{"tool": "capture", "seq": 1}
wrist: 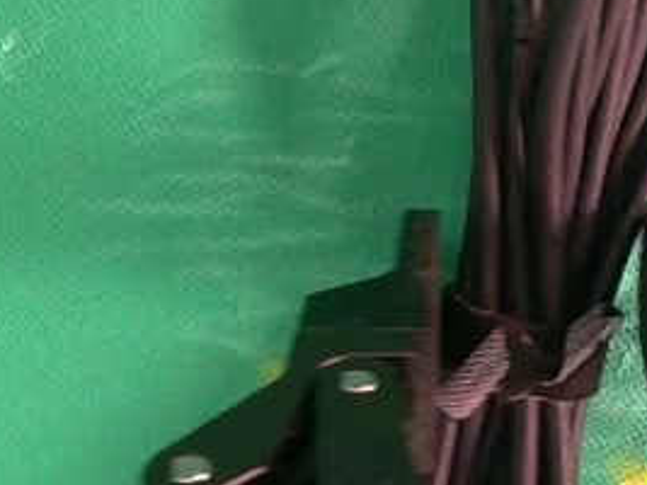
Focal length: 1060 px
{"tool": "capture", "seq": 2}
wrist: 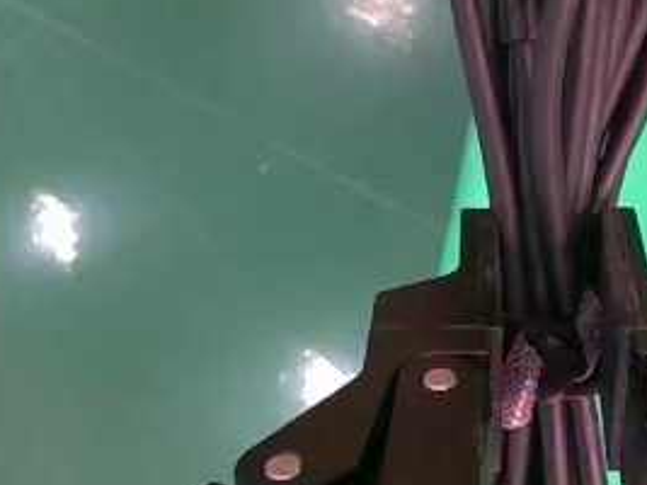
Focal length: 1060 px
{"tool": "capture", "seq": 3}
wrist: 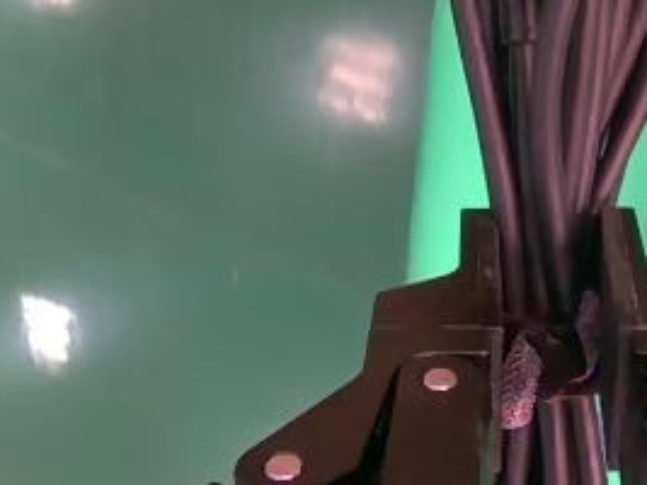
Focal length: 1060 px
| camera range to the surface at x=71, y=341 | 69.1 cm |
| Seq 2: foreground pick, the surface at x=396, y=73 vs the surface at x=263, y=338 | the surface at x=396, y=73 |
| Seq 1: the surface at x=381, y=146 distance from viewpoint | 17.7 cm |
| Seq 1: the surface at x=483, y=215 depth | 15.2 cm |
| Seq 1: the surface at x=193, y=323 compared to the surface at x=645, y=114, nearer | the surface at x=645, y=114 |
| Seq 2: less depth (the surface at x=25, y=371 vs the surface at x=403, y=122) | the surface at x=403, y=122 |
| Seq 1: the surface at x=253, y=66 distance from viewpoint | 17.7 cm |
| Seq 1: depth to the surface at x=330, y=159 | 17.8 cm |
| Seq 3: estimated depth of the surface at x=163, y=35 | 55.4 cm |
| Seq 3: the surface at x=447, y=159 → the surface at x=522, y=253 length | 31.7 cm |
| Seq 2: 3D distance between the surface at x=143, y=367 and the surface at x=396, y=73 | 33.0 cm |
